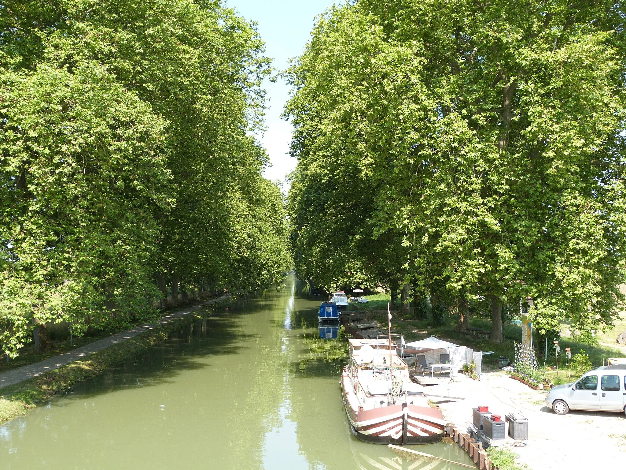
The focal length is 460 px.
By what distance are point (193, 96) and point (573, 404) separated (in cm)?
2133

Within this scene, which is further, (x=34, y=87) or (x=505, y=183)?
(x=505, y=183)

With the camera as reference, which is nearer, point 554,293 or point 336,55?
point 554,293

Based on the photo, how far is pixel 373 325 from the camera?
35500 millimetres

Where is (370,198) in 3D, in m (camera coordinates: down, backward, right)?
(-2.35, -30.06, 3.74)

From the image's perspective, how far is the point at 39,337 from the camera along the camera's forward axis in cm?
2462

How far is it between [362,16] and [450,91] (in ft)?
19.2

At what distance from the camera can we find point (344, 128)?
22047mm

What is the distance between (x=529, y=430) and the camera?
13.0 m

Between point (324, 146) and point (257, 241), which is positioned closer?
point (324, 146)

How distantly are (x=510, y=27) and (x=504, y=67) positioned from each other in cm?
175

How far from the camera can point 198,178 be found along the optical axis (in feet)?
98.0

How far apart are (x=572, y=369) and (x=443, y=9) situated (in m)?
15.7

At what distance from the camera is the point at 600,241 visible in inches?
689

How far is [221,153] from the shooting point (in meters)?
28.0

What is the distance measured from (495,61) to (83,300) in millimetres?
19533

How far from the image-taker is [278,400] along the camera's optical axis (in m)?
19.9

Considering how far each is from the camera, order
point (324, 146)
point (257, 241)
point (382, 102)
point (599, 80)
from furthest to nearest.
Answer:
1. point (257, 241)
2. point (324, 146)
3. point (382, 102)
4. point (599, 80)

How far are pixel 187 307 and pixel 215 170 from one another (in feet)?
84.9

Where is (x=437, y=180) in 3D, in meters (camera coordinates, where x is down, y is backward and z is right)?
(-2.34, -20.00, 5.40)

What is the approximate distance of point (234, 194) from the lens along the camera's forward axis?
4447 cm

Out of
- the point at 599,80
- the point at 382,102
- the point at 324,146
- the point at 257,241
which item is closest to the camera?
the point at 599,80

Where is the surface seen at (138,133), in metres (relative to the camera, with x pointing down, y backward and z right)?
(-4.27, -19.50, -7.35)
